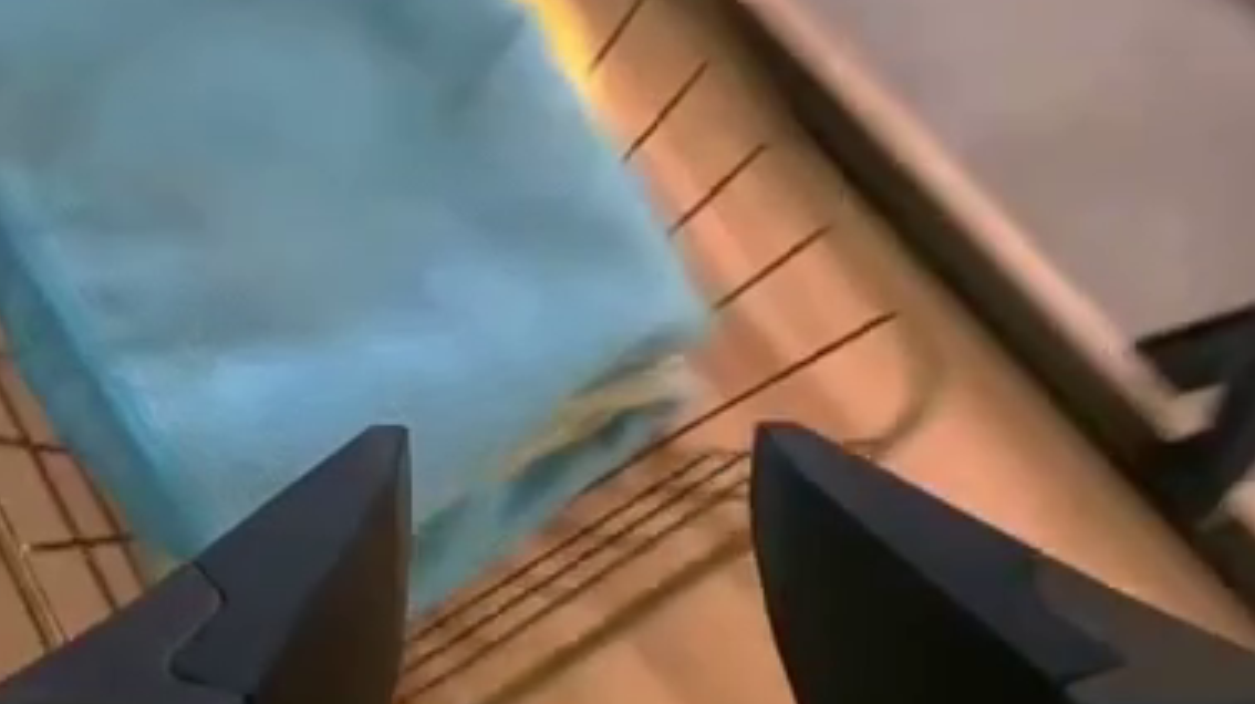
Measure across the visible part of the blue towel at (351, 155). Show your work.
Physical size ≈ 15.4 cm
Endpoints: (38, 394), (532, 18)
Size in pixels = √((532 − 38)² + (394 − 18)²) = 621 px
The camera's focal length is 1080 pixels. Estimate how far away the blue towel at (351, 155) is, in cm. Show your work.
Depth = focal length × physical size / size in pixels = 1080 × 15.4 / 621 = 26.8 cm
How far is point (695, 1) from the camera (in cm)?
43.4
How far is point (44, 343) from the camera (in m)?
0.261
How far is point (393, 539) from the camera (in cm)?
9.0
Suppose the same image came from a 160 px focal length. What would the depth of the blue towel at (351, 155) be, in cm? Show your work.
Depth = focal length × physical size / size in pixels = 160 × 15.4 / 621 = 4.0 cm
